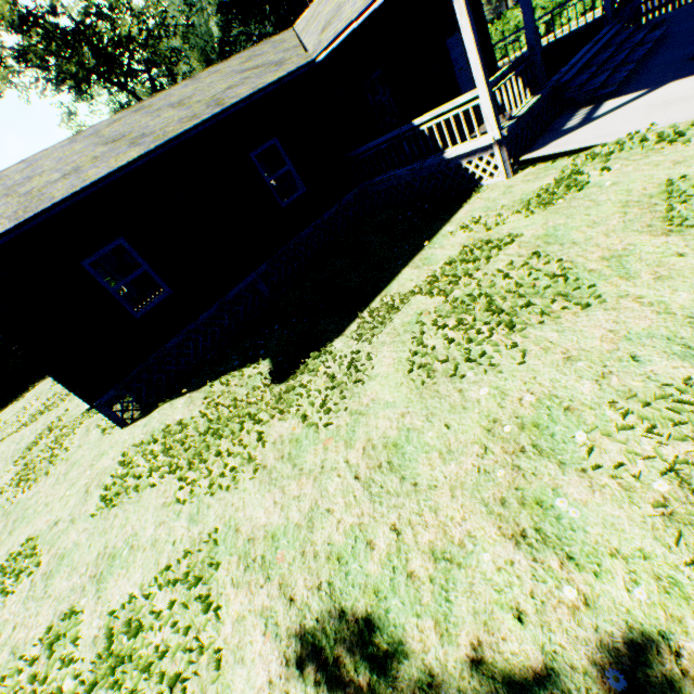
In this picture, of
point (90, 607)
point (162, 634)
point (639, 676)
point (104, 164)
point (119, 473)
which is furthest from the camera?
point (104, 164)

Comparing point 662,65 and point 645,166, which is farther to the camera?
point 662,65

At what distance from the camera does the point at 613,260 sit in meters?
4.21

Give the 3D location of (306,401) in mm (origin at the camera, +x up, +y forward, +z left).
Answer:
(-831, 5266, 617)

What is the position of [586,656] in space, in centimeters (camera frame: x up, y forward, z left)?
(-184, 206, -142)

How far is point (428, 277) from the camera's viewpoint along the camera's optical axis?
668 cm

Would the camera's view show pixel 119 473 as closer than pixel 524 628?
No

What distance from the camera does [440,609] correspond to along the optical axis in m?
2.55

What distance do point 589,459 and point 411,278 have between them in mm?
4939

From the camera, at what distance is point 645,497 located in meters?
2.45

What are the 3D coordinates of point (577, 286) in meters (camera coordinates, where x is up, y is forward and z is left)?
(0.71, 4.10, -2.72)

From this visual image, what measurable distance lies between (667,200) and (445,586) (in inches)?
212

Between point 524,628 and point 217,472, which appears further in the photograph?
point 217,472

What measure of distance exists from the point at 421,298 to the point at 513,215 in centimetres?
255

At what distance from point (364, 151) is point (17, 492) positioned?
14047 mm

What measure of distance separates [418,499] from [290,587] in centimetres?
143

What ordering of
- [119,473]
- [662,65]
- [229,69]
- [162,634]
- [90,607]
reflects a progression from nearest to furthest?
[162,634]
[90,607]
[119,473]
[662,65]
[229,69]

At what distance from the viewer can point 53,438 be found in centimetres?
1096

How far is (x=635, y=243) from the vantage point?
13.9 feet

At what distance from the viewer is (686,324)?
3.18 m

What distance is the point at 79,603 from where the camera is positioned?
4457 mm

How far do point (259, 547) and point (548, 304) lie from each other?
14.0 ft

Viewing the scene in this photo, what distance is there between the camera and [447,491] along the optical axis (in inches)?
124
